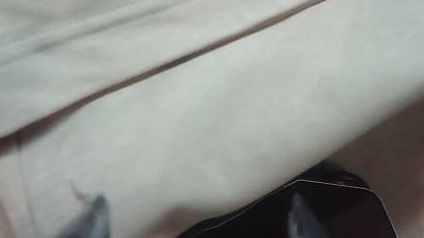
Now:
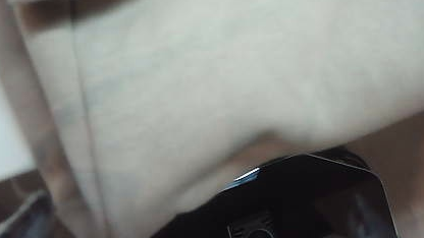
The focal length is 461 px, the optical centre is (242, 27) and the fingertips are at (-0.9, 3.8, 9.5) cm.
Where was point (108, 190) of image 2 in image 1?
out of view
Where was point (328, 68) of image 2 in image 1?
[227, 146]
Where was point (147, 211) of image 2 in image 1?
out of view
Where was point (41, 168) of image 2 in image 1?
out of view
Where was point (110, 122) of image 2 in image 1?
[51, 222]
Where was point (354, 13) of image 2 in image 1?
[246, 98]
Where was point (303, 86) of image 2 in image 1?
[204, 166]
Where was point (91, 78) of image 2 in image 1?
[34, 189]
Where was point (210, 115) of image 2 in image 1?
[126, 205]
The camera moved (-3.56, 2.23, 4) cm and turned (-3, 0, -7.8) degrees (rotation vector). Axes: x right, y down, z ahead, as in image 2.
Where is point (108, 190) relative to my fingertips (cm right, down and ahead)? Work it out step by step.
Same point in image 1: out of view, so can't triangulate
Estimated depth ≈ 10.1 cm
Right of the camera = (x − centre x) × depth ÷ focal length = (108 − 242) × 10.1 ÷ 461 = -2.9 cm
Down from the camera = (y − centre y) × depth ÷ focal length = (190 − 27) × 10.1 ÷ 461 = 3.6 cm
Offset = (right, down, depth) − fingertips = (-2.9, 3.6, 10.1) − (-0.9, 3.8, 9.5) = (-2.0, -0.2, 0.6) cm
Would closing now pinch that exact spot? maybe
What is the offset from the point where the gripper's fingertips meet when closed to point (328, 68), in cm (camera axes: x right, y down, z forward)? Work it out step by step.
Same point in image 1: (227, 146)
Lens distortion: small
Without the rotation = (227, 146) rotated by (3, 0, 7.8) degrees = (213, 118)
Disparity in x = 213 − 328 = -115 px
Pixels from centre = 213 − 242 = -29 px
Depth = (focal length × move right − pixels from centre × move ahead) ÷ disparity = (461 × (-3.56) − (-29) × 4) ÷ (-115) = (-1641.16 − (-116)) ÷ (-115) = -1525.16 ÷ (-115) = 13.3 cm
Right of the camera = (x − centre x) × depth ÷ focal length = (328 − 242) × 13.3 ÷ 461 = 2.5 cm
Down from the camera = (y − centre y) × depth ÷ focal length = (68 − 27) × 13.3 ÷ 461 = 1.2 cm
Offset = (right, down, depth) − fingertips = (2.5, 1.2, 13.3) − (-0.9, 3.8, 9.5) = (3.4, -2.6, 3.8) cm
Would closing now pinch that exact spot? no
